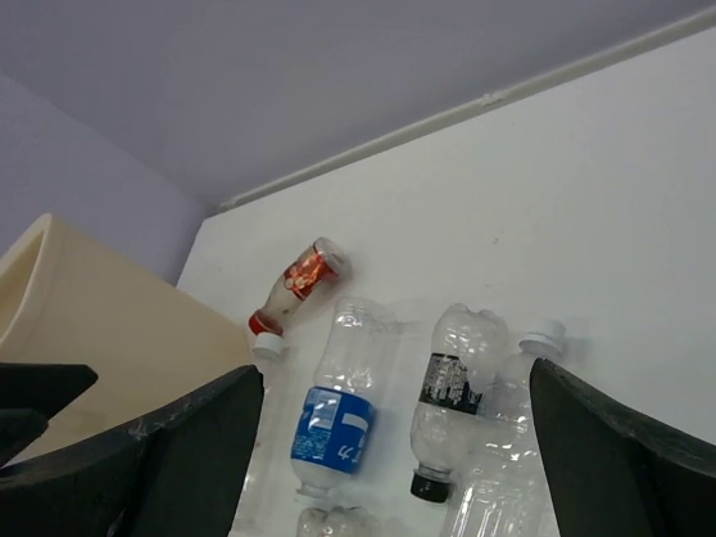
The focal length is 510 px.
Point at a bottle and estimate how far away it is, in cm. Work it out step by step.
Position in the image: (468, 343)
Opposite edges: (411, 490), (481, 310)
Apparent size = sqrt((481 - 411)**2 + (490 - 310)**2) = 193 px
True size ~ 15.2 cm
Depth = focal length * true size / apparent size = 510 * 15.2 / 193 = 40.2 cm
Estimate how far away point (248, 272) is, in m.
0.774
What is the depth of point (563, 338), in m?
0.413
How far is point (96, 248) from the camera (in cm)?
49.2
